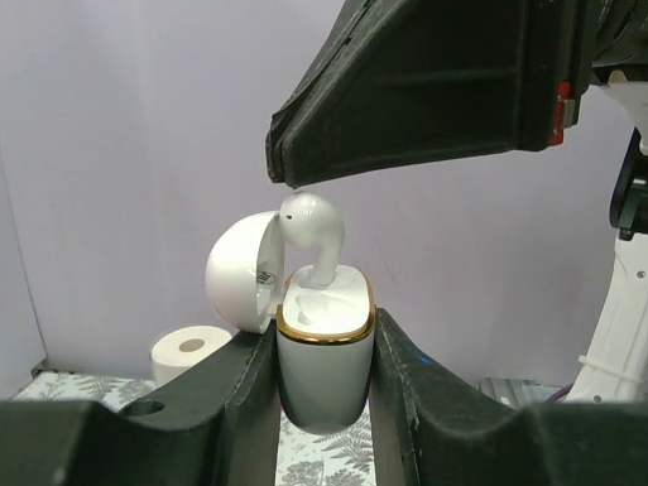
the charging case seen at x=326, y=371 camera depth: 0.10 m
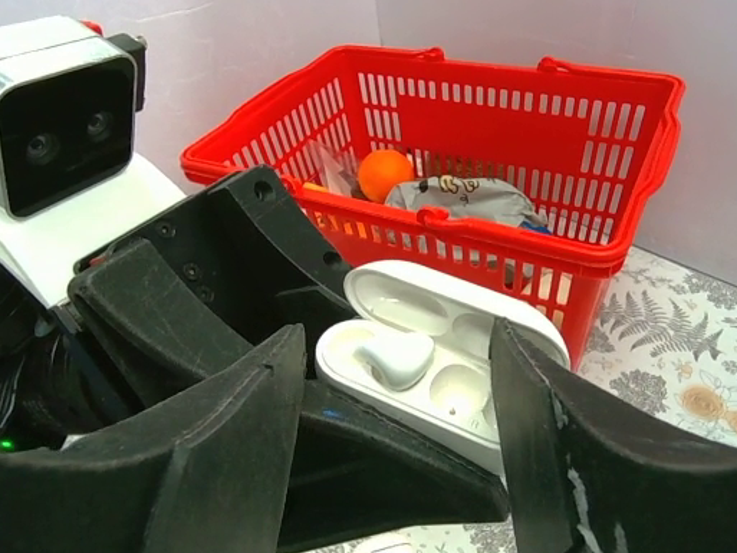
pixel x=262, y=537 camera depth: 0.11 m
